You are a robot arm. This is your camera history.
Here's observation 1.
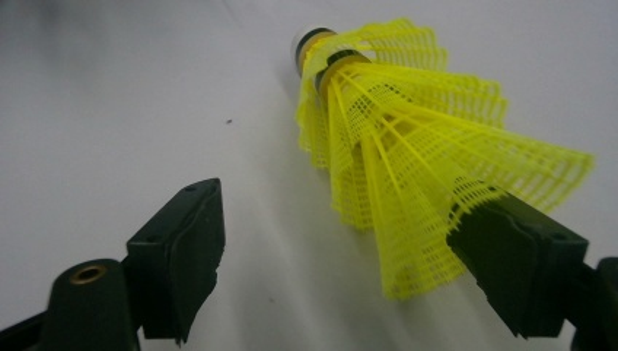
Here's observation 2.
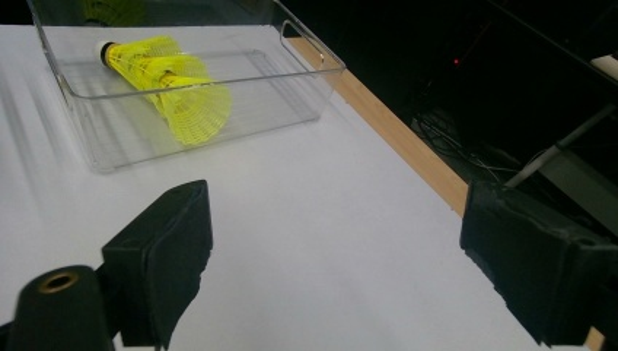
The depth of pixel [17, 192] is 23 cm.
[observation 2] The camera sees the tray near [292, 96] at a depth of 33 cm.
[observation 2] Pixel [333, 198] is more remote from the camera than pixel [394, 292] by 5 cm.
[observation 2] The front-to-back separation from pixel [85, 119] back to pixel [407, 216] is 13 cm.
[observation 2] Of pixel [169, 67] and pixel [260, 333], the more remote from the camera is pixel [169, 67].
